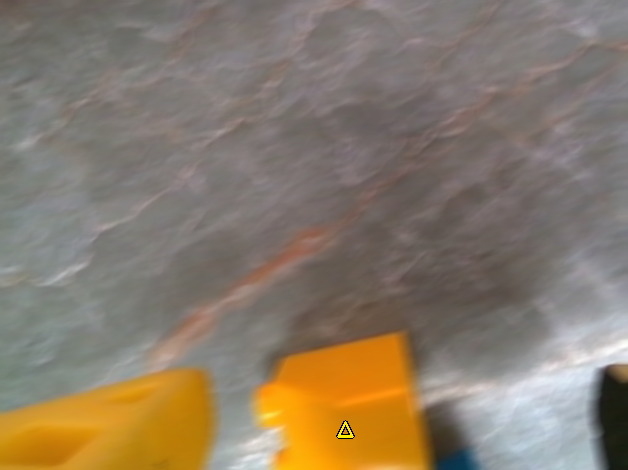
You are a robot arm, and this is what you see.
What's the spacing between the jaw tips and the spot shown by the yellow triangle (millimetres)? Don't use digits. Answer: fourteen millimetres
